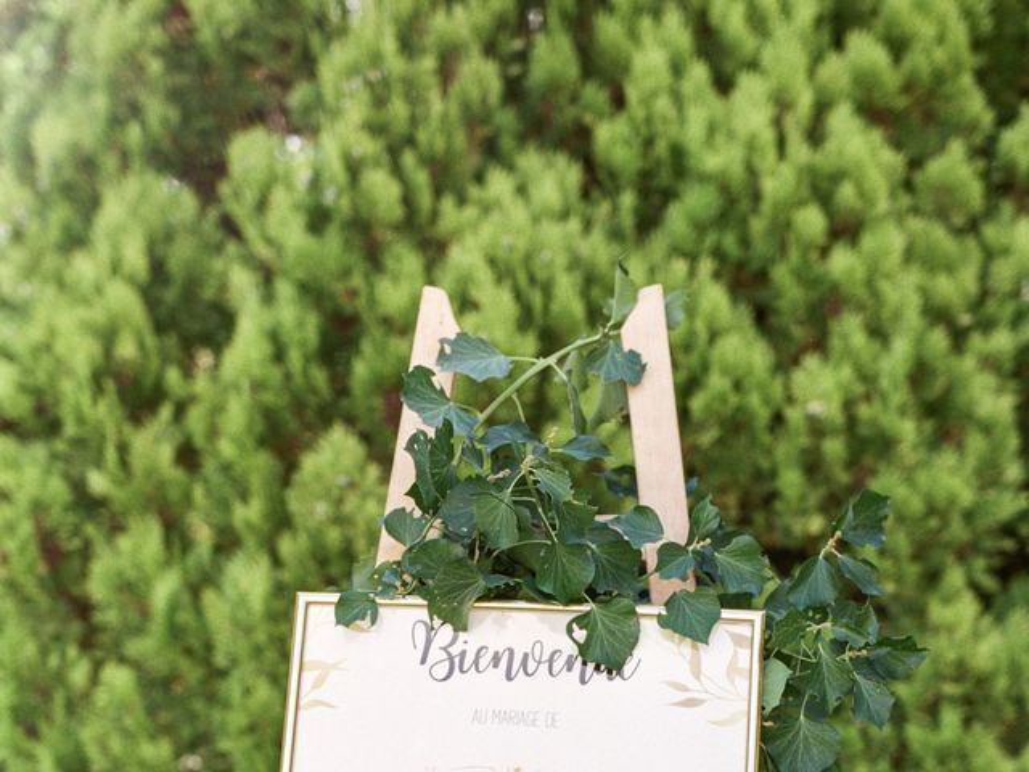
In this image, the depth of the surface at (851, 444) is roughly 1.66m.
In this image, the depth of the green stem at (536, 372) is roughly 1.35m.
In this image, the depth of the ivy leaf at (431, 467) is roughly 1.23m.
In this image, the depth of the wooden easel is roughly 1.31m.
In this image, the depth of the surface at (367, 647) is roughly 1.23m.
In this image, the depth of the green ivy leaf with veins at (434, 402) is roughly 1.25m.
From the ivy leaf at (431, 467) to the green stem at (536, 372) it is 0.17m.
